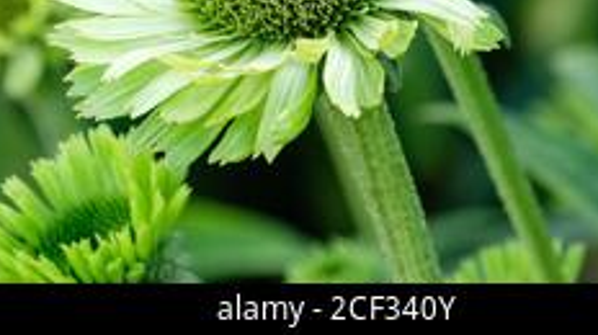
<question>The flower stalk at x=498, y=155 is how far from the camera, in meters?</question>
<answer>approx. 0.535m</answer>
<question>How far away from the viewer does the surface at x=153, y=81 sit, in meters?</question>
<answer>approx. 0.508m</answer>
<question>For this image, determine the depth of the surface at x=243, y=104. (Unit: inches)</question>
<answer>approx. 19.8in</answer>
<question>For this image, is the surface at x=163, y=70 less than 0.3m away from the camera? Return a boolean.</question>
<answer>false</answer>
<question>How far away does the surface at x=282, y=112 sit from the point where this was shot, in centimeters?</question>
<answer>approx. 50.1cm</answer>
